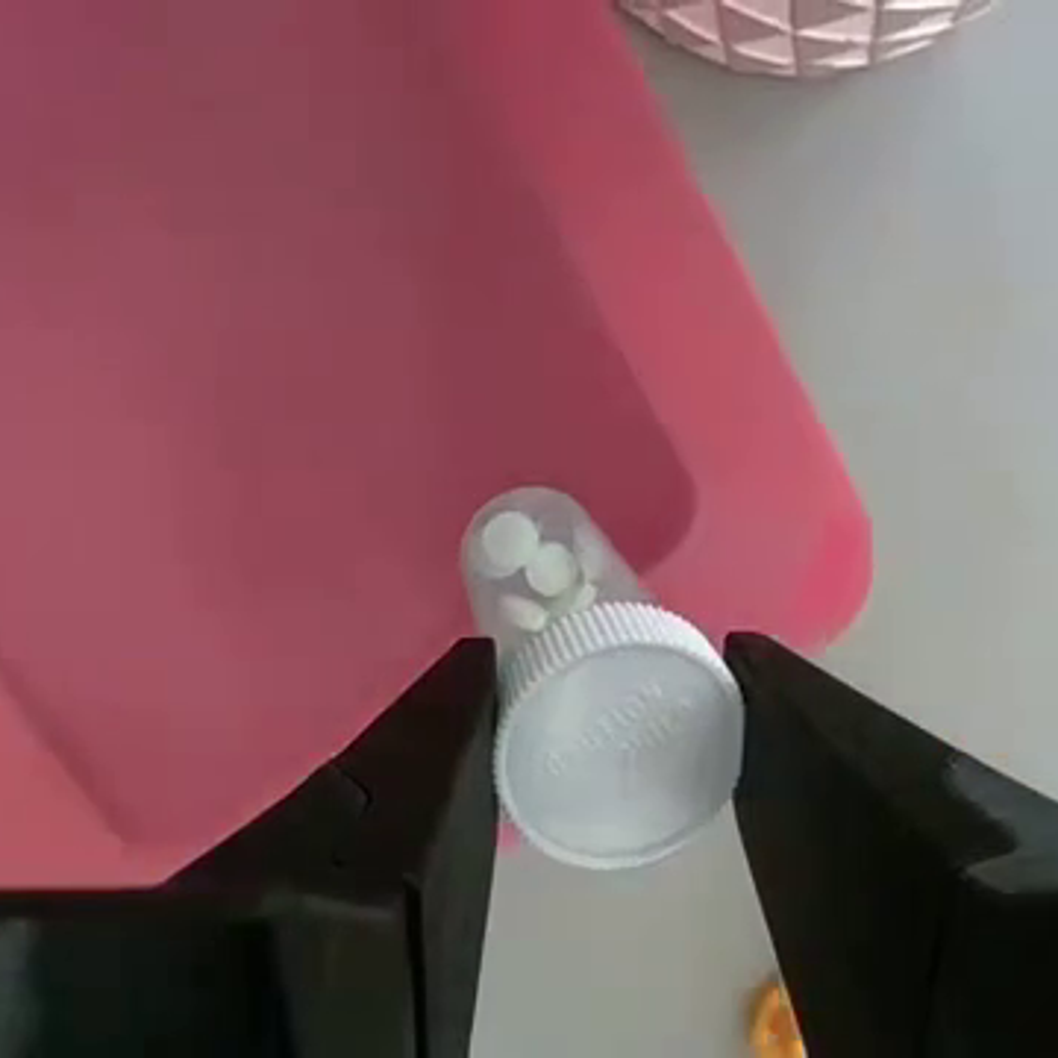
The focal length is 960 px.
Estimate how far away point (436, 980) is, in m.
0.067
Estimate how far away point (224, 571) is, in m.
0.231
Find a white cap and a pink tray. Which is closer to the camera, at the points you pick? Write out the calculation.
White cap: at (624, 715), depth ≈ 9.8 cm
Pink tray: at (121, 292), depth ≈ 21.9 cm
Comparison: 9.8 < 21.9
Closer: white cap
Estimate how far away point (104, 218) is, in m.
0.216
